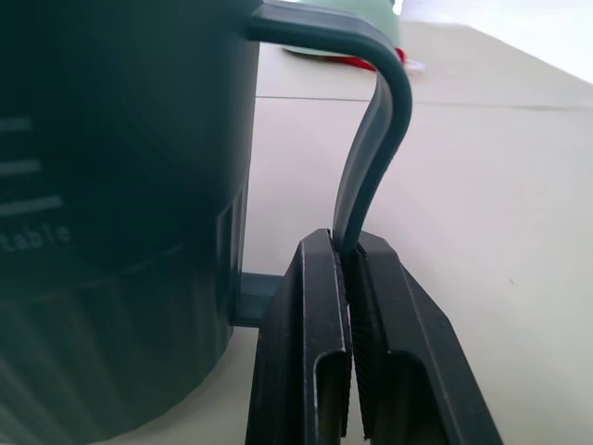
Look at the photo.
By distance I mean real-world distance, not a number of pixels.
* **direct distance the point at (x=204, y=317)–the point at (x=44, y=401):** 3.4 centimetres
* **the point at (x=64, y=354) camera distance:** 6.7 centimetres
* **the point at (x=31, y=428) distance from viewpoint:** 7.6 centimetres
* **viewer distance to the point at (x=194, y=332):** 8.2 centimetres
